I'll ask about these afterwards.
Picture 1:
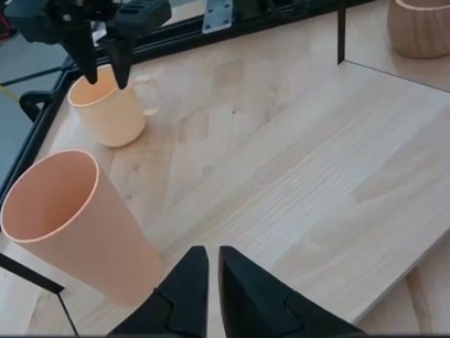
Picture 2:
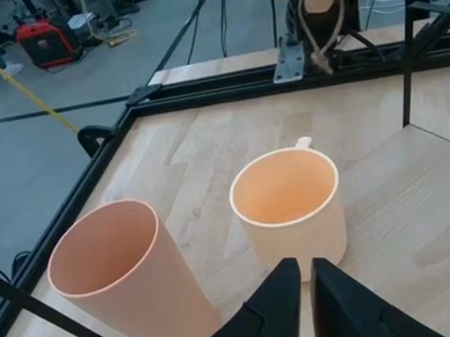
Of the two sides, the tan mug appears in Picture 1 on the left.
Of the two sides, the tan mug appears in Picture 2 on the left.
